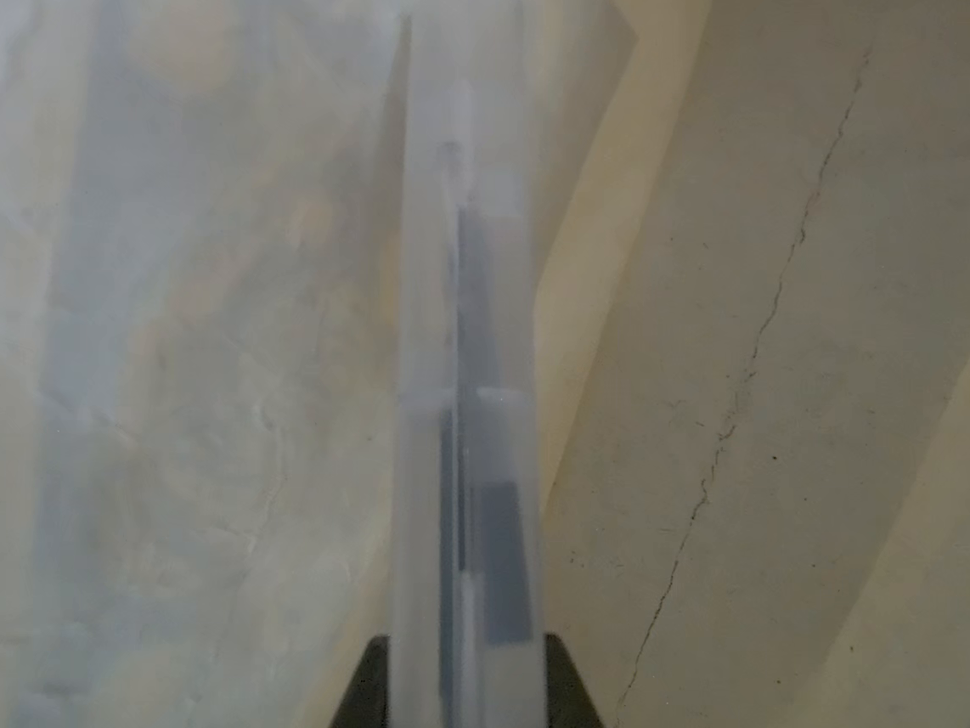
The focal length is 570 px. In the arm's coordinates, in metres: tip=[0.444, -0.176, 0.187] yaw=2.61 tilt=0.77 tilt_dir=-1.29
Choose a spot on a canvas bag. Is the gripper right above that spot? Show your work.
Canvas bag: at (888, 277)
Where the gripper would land: (694, 491)
Error right in the picture ≈ 0.063 m
Error up in the picture ≈ 0.074 m
Picture right, in the arm's axes = (cos(yaw), sin(yaw)) = (cos(2.61), sin(2.61)) = (-0.862, 0.507)
Picture up, in the arm's axes = (-sin(yaw), cos(yaw)) = (-0.507, -0.862)
Move = error right · picture right + error up · picture up = 0.063 · (-0.862, 0.507) + 0.074 · (-0.507, -0.862) = (-0.092, -0.032) m
Goal = tip + move = (0.444, -0.176) + (-0.092, -0.032) = (0.352, -0.208) m
Length of the move = √((-0.092)² + (-0.032)²) = 0.097 m
Lined up (within 0.02 m)? 0.097 ≥ 0.02, so no
